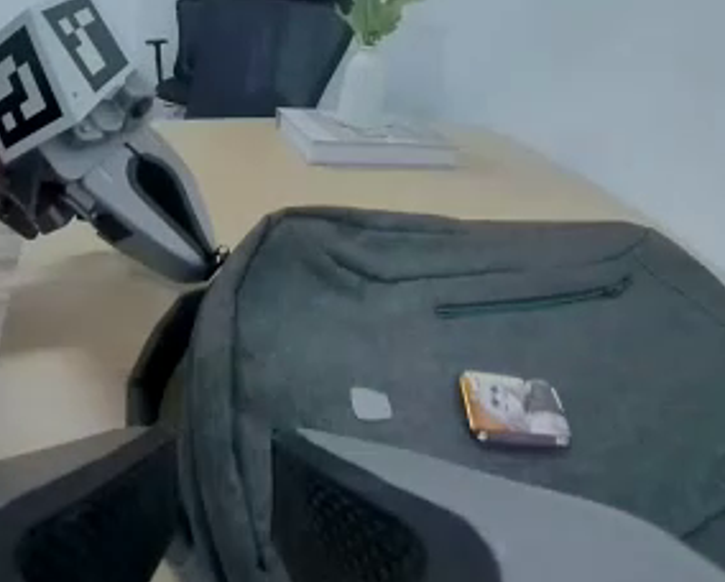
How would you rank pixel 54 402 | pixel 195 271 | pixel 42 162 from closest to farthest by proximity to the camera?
pixel 42 162 → pixel 54 402 → pixel 195 271

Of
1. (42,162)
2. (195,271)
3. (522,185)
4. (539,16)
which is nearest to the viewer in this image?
(42,162)

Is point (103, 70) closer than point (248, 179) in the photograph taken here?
Yes

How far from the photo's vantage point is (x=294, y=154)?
0.543 m

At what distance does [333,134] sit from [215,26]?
77.6 centimetres

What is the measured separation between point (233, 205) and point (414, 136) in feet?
1.154

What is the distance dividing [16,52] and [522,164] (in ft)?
2.706

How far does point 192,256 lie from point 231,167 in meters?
0.281

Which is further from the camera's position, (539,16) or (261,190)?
(539,16)

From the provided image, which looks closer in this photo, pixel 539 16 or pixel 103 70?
pixel 103 70

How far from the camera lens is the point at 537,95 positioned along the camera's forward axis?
2.848 feet

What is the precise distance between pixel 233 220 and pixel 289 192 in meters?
0.097

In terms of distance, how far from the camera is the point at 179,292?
0.266m

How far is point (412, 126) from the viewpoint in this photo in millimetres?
656

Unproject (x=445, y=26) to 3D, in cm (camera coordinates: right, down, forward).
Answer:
(28.6, -73.7, 100.8)

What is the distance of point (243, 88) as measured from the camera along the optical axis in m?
0.956

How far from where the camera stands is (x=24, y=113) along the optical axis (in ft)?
0.421

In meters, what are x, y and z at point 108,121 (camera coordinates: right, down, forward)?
(-0.140, -0.098, 0.174)

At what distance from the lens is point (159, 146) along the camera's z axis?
229 mm

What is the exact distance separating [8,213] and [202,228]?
143 millimetres

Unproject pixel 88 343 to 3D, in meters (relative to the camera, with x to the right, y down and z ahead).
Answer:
(-0.173, 0.040, 0.207)

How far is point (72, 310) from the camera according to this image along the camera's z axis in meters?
0.220

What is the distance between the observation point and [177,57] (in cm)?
203.2
